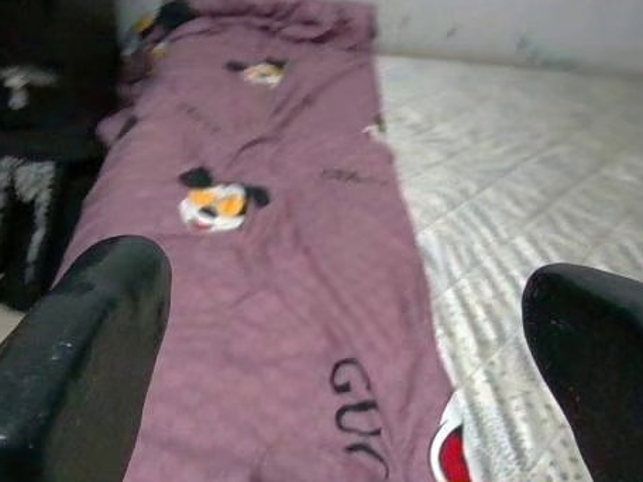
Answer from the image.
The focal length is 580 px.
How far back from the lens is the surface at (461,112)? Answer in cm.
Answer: ~110.5 centimeters.
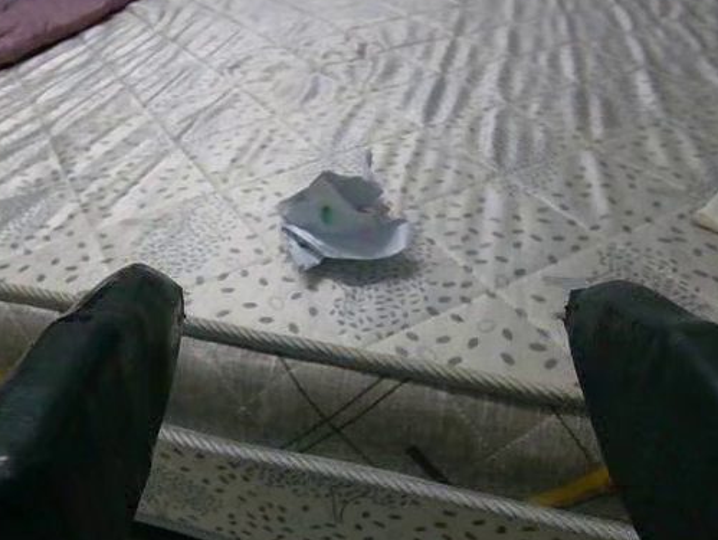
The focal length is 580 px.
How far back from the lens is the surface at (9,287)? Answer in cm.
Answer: ~36.1 centimeters.
